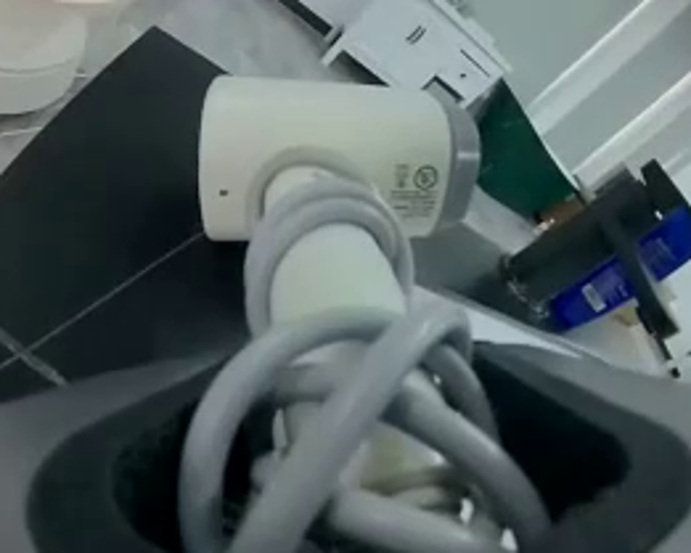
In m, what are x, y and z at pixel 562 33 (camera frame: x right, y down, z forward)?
(1.725, -1.809, 2.467)

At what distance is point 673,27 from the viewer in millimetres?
2296

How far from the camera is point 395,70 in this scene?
2.250 m

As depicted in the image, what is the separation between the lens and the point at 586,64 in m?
2.634

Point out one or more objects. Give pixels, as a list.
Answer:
- grey cord [364, 461]

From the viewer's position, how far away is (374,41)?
2.091m

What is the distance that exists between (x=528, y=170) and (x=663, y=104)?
71.39 inches

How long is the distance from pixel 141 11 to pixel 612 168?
13.277 feet

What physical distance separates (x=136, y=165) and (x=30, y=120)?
1012 mm

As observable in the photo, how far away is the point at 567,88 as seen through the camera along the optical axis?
2.769 meters

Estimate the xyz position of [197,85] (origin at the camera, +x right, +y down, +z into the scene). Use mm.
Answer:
(-102, -123, 239)

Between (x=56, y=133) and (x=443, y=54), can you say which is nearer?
(x=56, y=133)

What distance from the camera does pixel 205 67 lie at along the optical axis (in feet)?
0.832

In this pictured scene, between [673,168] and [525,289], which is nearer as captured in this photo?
[525,289]

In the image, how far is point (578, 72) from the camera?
2.688 metres

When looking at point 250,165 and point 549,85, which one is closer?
point 250,165

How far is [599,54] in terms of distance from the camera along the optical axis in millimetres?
2547

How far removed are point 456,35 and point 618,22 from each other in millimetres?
1646
